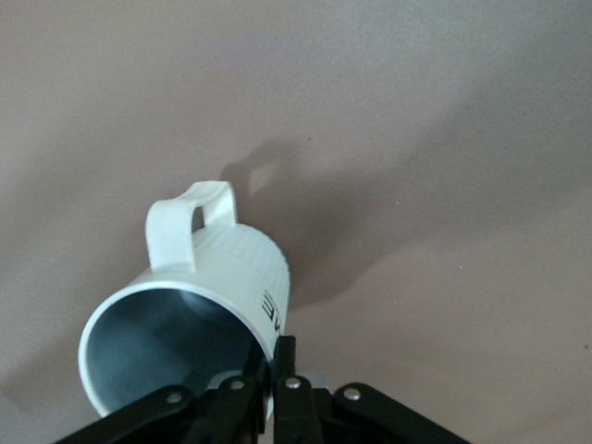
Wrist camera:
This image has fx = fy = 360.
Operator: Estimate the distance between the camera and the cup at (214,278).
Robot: 14.0 centimeters from the camera.
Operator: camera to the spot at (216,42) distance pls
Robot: I'd estimate 19.2 centimeters.
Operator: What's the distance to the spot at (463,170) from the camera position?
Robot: Maybe 20.2 centimeters.
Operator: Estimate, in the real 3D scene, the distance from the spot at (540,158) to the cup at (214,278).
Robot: About 18.6 centimeters.
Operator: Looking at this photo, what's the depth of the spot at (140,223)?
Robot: Maybe 22.6 centimeters.
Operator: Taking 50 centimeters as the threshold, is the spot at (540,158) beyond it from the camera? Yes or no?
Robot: no
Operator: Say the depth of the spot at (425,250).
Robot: I'd estimate 21.6 centimeters.
